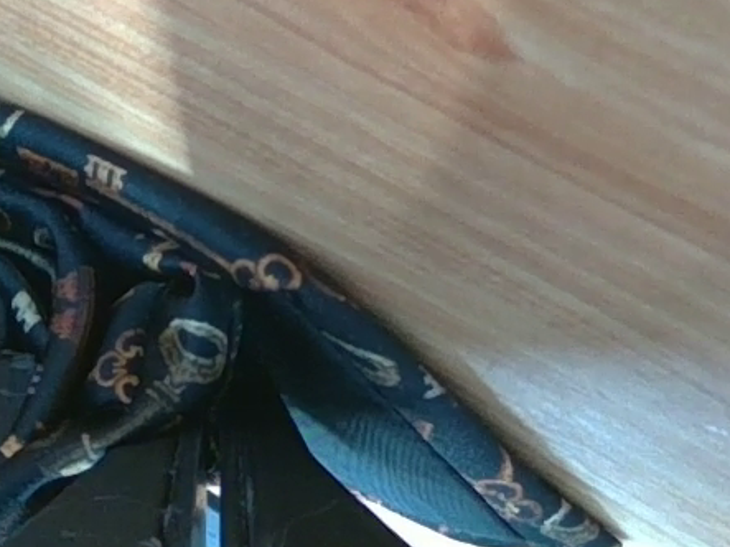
The distance from the camera to the surface at column 554, row 427 is 11.0 centimeters.
From the viewpoint of this photo, the surface at column 165, row 9 is 7.8 centimeters away.
Of the surface at column 172, row 180 and the surface at column 712, row 361, nearest the camera position is the surface at column 712, row 361.
The distance from the camera to the surface at column 524, row 160 is 7.1 centimeters.
The distance between the lens and the surface at column 712, row 249 is 6.9 centimeters.
